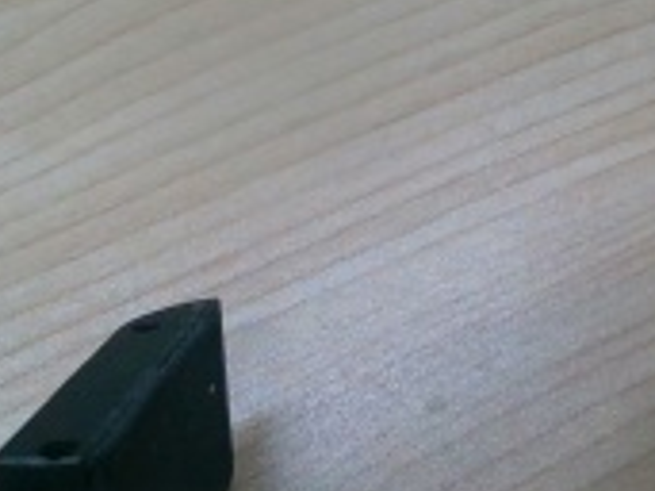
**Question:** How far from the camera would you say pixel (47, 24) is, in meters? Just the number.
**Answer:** 0.190

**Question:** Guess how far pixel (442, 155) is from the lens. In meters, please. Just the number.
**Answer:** 0.165

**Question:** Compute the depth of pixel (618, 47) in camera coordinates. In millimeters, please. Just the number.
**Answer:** 182

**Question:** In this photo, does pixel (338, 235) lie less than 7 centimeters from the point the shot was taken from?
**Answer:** no

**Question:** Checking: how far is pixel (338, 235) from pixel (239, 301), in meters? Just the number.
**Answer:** 0.022

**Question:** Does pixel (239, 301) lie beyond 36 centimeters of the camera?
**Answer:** no

